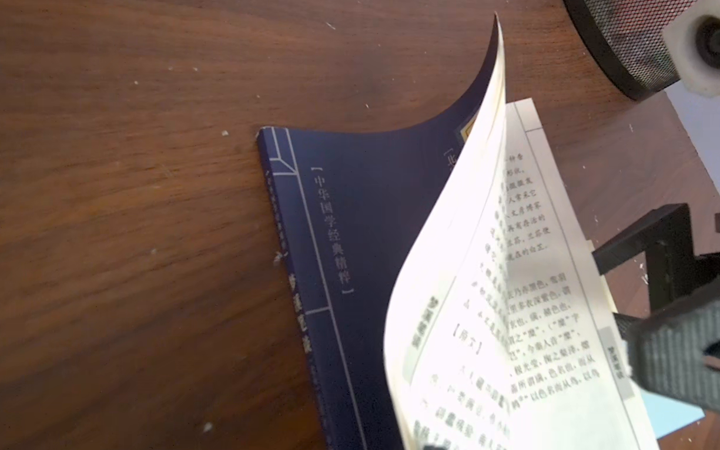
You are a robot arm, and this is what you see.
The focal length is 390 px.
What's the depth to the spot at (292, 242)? 14.8 cm
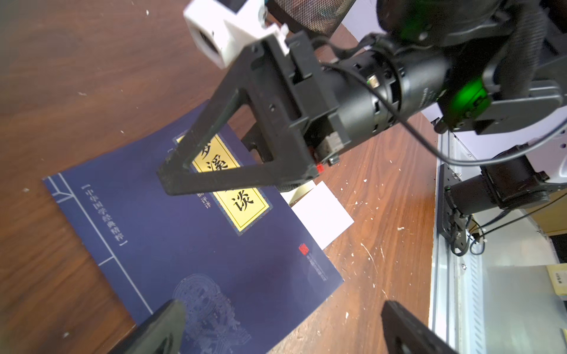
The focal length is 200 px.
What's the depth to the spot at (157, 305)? 14.1 cm
